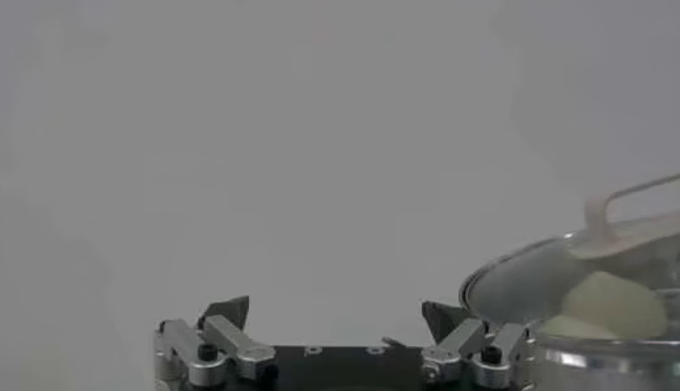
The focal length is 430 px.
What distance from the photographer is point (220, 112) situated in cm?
56.5

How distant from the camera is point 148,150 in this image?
546 millimetres

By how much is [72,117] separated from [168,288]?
0.25m

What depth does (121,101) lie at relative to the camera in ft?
1.77

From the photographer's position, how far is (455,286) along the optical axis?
0.62m

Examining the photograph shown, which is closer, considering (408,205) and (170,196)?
(170,196)

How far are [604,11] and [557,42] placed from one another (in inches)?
3.81

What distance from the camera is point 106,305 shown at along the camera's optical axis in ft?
1.75

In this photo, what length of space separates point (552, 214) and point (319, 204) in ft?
1.14

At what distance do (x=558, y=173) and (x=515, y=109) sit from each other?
0.377 ft

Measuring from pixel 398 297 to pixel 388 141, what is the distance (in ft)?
0.71

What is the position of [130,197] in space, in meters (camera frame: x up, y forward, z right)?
(-0.002, 0.541, -0.271)

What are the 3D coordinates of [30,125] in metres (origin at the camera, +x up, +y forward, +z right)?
(0.088, 0.518, -0.389)

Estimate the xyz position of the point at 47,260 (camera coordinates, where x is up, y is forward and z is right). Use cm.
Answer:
(-8.2, 52.0, -37.1)

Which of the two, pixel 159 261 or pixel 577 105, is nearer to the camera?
pixel 159 261

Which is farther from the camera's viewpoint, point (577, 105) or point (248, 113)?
point (577, 105)

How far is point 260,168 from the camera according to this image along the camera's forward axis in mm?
573

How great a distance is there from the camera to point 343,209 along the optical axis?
23.41 inches

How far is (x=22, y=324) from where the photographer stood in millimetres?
513

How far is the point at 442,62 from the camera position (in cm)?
62.8

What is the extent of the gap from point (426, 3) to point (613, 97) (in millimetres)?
322
